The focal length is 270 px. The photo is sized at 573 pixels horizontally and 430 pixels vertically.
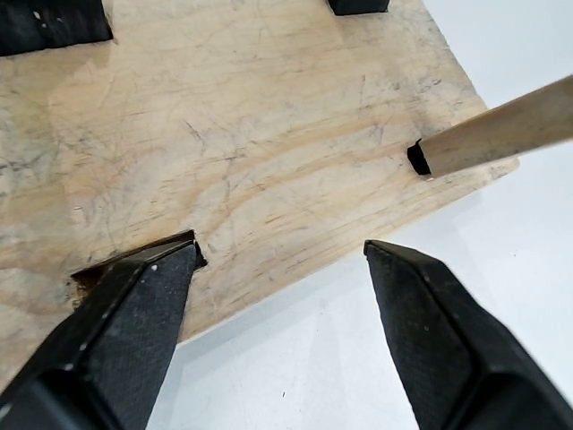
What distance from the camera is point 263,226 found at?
106 mm

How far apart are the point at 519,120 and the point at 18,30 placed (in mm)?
176

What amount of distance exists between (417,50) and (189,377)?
0.642 feet

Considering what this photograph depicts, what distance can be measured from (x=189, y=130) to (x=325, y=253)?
0.240 ft

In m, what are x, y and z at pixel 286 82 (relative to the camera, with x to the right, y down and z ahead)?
(0.002, -0.068, 0.125)

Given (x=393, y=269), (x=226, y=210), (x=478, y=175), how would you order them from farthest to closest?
1. (x=478, y=175)
2. (x=226, y=210)
3. (x=393, y=269)

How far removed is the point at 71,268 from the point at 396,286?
0.101 metres

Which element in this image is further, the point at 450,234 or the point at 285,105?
the point at 450,234

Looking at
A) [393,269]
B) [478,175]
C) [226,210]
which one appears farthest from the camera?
[478,175]

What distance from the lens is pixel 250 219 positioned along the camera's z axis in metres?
0.106

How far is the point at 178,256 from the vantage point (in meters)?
0.087

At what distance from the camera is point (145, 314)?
0.068m

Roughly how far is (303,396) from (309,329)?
0.026 meters

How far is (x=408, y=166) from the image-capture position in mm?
133

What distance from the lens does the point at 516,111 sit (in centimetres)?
9.1

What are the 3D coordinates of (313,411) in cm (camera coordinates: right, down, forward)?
(1.2, 7.3, 11.1)

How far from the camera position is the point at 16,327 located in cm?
8.2

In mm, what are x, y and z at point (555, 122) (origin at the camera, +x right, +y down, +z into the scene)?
(84, -34, 83)

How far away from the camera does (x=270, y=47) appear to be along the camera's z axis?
127mm

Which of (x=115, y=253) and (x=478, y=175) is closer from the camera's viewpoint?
(x=115, y=253)

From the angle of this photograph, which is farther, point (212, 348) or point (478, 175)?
point (478, 175)

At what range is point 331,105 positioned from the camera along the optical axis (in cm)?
12.8

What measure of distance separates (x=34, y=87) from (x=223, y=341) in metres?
0.117
